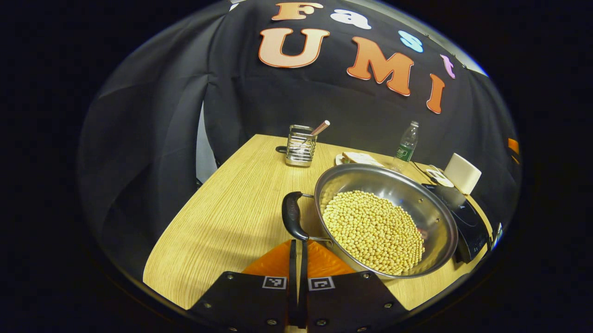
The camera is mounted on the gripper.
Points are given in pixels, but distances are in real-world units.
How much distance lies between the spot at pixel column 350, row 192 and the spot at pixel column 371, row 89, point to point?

about 57.1 cm

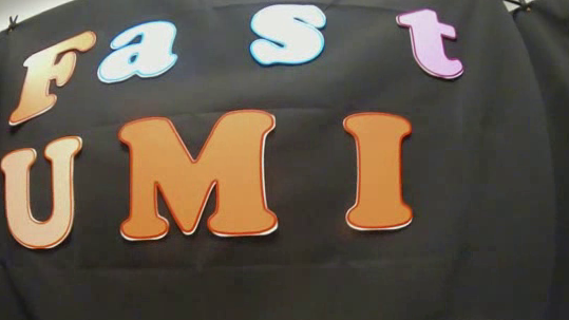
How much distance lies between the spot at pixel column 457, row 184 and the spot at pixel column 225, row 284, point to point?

about 60.7 cm

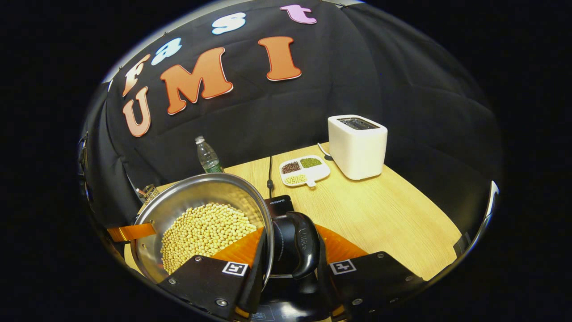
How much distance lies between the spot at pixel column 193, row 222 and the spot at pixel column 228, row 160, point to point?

about 53.2 cm

